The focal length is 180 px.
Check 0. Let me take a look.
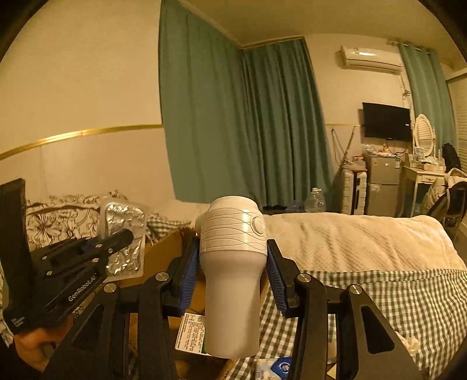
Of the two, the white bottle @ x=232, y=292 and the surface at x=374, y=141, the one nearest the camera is the white bottle @ x=232, y=292.
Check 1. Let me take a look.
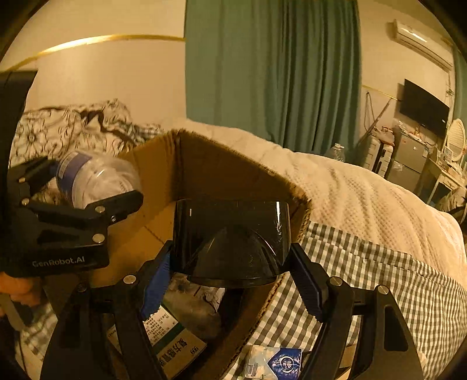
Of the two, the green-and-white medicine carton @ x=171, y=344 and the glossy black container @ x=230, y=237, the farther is the green-and-white medicine carton.
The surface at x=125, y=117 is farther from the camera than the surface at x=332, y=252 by 0.4 feet.
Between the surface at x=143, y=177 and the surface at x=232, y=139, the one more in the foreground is the surface at x=143, y=177.
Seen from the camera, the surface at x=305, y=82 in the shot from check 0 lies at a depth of 6.0 feet.
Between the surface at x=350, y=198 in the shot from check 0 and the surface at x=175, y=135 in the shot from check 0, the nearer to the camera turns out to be the surface at x=175, y=135 in the shot from check 0.
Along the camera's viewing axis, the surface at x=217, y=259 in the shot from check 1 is 0.3 feet out.
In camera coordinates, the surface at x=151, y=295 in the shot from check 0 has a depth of 0.2 feet.
